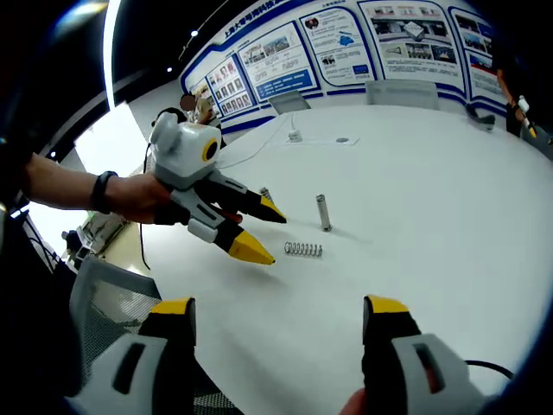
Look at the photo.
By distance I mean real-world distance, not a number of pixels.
Measured point to point, the point at x=294, y=86 and the point at x=148, y=208 are two hundred sixty-two centimetres apart.
In this image, the depth of the point at x=346, y=352 is roughly thirteen centimetres.
Along the camera's viewing axis, the point at x=148, y=208 is eighteen centimetres out.
From the lens, the point at x=270, y=245 is about twenty-eight centimetres away.
The estimated depth of the point at x=340, y=147 from the camera is forty-six centimetres.
